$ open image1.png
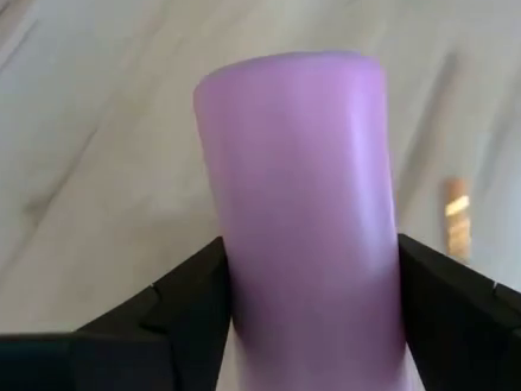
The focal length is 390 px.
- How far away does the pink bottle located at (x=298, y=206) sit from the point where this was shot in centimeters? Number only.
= 8.4
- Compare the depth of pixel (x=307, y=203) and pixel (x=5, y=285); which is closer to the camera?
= pixel (x=307, y=203)
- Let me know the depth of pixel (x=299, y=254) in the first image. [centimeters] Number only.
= 8.5
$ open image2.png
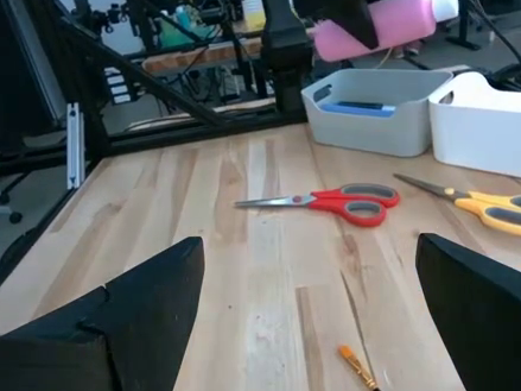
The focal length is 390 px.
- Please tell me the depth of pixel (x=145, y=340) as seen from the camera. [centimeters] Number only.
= 7.1
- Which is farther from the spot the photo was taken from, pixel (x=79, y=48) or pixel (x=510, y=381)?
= pixel (x=79, y=48)
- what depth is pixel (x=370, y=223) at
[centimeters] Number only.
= 39.9
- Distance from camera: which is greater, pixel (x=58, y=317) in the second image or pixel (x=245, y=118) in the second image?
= pixel (x=245, y=118) in the second image
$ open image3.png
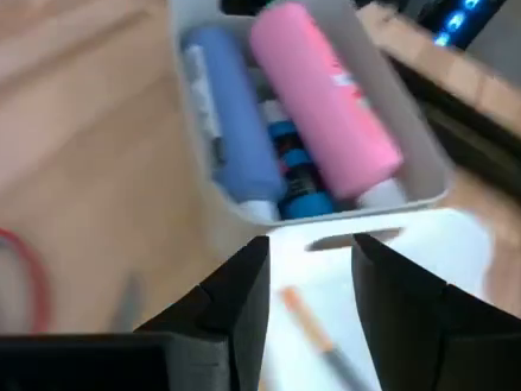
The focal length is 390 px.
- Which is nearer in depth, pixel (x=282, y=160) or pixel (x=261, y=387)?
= pixel (x=261, y=387)
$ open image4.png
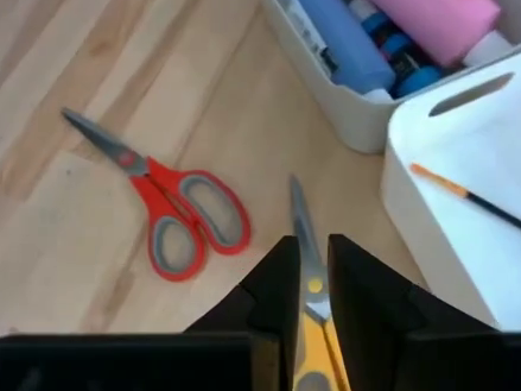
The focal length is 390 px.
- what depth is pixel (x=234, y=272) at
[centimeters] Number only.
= 26.8
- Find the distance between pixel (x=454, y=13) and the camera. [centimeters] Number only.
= 24.0
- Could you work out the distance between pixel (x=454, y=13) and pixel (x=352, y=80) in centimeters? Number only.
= 7.7
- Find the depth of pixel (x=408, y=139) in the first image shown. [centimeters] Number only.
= 19.3
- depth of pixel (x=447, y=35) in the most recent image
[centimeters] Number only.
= 24.7
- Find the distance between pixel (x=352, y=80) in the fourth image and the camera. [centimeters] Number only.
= 25.5
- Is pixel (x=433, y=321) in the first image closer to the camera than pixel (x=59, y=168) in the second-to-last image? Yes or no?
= yes
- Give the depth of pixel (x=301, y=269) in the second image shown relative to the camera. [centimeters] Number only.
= 36.7
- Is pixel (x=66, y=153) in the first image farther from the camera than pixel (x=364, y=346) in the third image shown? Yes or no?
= no
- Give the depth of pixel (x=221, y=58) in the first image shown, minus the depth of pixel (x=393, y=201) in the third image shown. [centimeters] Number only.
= -5.0
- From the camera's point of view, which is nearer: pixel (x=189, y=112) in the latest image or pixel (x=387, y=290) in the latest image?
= pixel (x=387, y=290) in the latest image
